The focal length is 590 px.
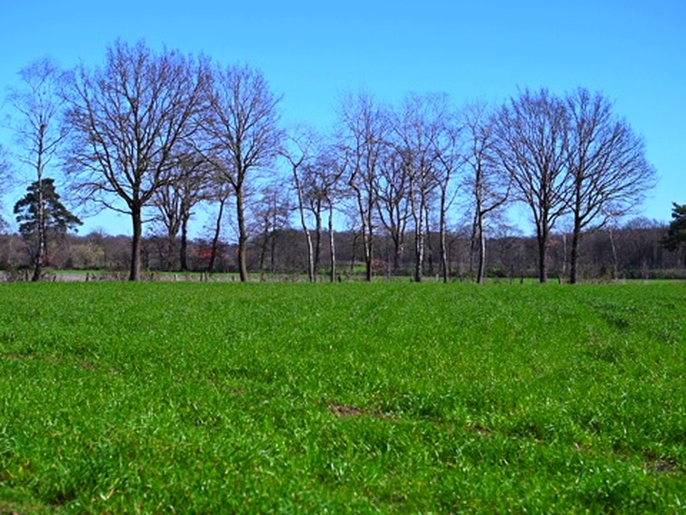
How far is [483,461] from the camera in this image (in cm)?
718

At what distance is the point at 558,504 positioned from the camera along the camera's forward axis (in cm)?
582

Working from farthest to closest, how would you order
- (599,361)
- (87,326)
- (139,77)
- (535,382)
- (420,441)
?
(139,77)
(87,326)
(599,361)
(535,382)
(420,441)

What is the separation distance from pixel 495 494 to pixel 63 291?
29.7m

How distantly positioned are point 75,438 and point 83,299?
2059cm

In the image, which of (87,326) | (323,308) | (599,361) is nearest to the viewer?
(599,361)

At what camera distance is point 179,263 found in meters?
77.7

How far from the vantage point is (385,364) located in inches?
507

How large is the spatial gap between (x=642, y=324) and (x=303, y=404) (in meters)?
15.7

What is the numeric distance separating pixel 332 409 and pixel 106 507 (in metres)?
4.49

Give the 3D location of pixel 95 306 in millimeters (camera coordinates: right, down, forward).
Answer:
(-9655, 1920, 22891)

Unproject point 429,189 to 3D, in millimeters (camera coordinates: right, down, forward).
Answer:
(9557, -7518, 66155)

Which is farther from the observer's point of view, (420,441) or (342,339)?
(342,339)

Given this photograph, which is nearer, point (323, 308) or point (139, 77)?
point (323, 308)

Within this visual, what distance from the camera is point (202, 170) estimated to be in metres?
47.8

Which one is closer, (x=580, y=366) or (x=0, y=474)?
(x=0, y=474)

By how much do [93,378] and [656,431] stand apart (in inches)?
363

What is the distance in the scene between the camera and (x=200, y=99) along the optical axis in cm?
4815

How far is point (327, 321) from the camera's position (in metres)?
20.1

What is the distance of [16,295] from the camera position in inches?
1085

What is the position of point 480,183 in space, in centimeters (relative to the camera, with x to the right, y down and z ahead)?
(1438, -768, 6250)

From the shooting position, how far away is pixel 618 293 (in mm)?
36648

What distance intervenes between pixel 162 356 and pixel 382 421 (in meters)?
6.38
